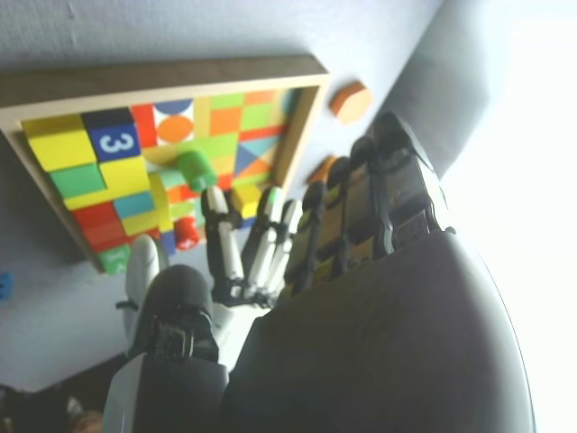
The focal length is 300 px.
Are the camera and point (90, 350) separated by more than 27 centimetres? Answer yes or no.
Yes.
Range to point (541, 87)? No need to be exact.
34 centimetres.
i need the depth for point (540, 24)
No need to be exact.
30 centimetres.
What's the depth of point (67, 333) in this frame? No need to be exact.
48 centimetres.
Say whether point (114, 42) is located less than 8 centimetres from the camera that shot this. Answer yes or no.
No.
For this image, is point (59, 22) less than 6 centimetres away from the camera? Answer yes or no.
No.
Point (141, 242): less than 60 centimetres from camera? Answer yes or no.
Yes.
